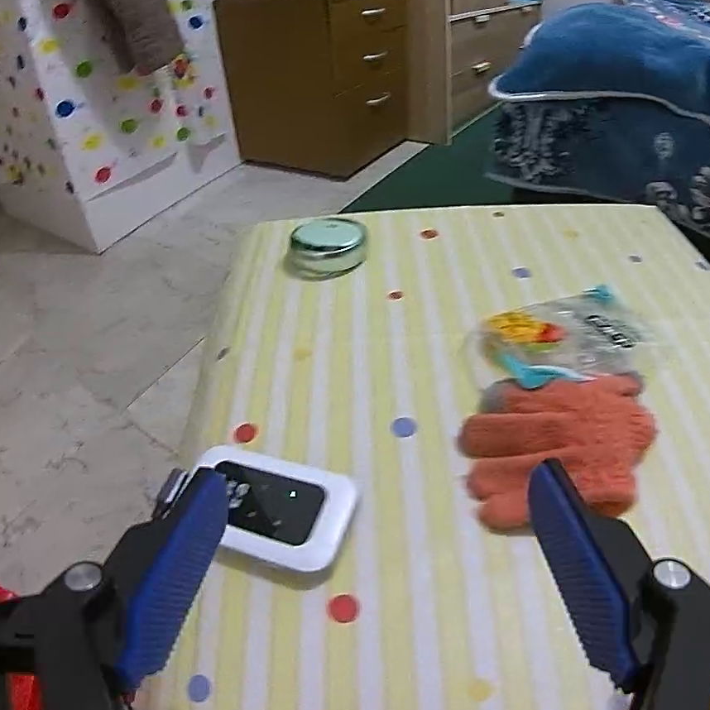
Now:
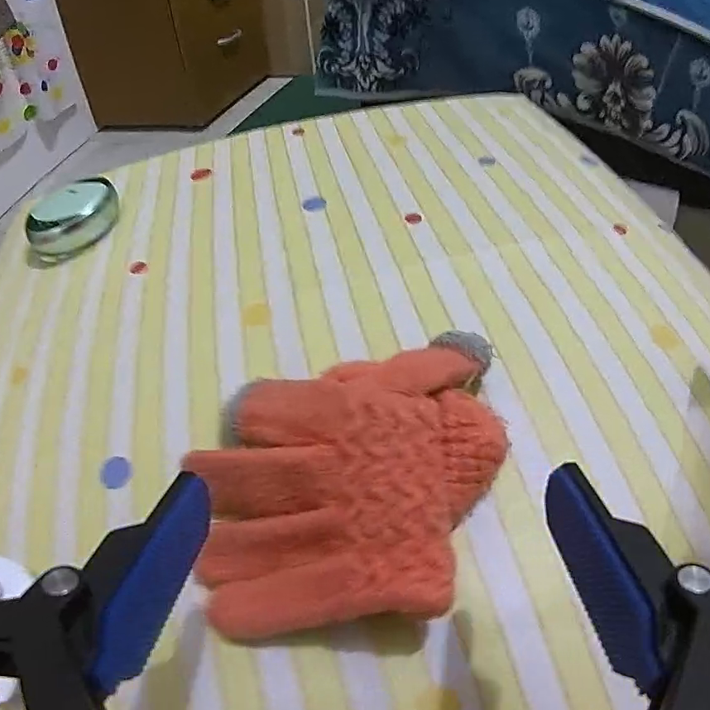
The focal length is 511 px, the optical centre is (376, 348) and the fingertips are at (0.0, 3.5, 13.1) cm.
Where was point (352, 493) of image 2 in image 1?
[585, 439]
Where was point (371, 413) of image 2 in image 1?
[596, 398]
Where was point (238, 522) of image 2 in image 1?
[506, 457]
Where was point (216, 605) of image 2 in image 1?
[488, 508]
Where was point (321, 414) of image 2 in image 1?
[567, 396]
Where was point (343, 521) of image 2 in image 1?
[580, 453]
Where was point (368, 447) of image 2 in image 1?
[595, 415]
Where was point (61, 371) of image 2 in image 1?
[343, 357]
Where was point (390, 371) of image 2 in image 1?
[599, 381]
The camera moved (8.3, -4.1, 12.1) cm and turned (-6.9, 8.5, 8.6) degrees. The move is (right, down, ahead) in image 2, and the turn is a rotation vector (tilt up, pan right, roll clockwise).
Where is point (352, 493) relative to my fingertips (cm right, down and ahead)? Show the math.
Match in image 1: (585, 439)
Lens distortion: too large to triangulate
Depth ≈ 14.7 cm
Right of the camera = (x − centre x) × depth ÷ focal length = (352 − 376) × 14.7 ÷ 511 = -0.7 cm
Down from the camera = (y − centre y) × depth ÷ focal length = (493 − 348) × 14.7 ÷ 511 = 4.2 cm
Offset = (right, down, depth) − fingertips = (-0.7, 4.2, 14.7) − (0.0, 3.5, 13.1) = (-0.7, 0.7, 1.6) cm
Between the fingers? maybe
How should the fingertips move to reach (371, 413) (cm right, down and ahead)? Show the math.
Match in image 1: (596, 398)
Lens distortion: too large to triangulate
Depth ≈ 16.0 cm
Right of the camera = (x − centre x) × depth ÷ focal length = (371 − 376) × 16.0 ÷ 511 = -0.2 cm
Down from the camera = (y − centre y) × depth ÷ focal length = (413 − 348) × 16.0 ÷ 511 = 2.0 cm
Offset = (right, down, depth) − fingertips = (-0.2, 2.0, 16.0) − (0.0, 3.5, 13.1) = (-0.2, -1.5, 2.9) cm
Between the fingers? no
